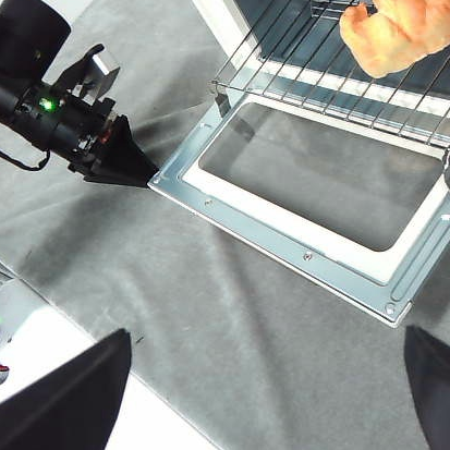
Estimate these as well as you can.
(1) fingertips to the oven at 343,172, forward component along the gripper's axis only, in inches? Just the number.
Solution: 13
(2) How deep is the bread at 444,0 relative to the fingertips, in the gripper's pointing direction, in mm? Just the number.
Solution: 260
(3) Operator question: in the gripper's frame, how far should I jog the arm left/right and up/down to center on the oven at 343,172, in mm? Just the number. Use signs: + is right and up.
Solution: (71, -47)
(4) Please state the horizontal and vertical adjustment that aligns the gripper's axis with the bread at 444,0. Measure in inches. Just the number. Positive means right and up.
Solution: (5, 4)
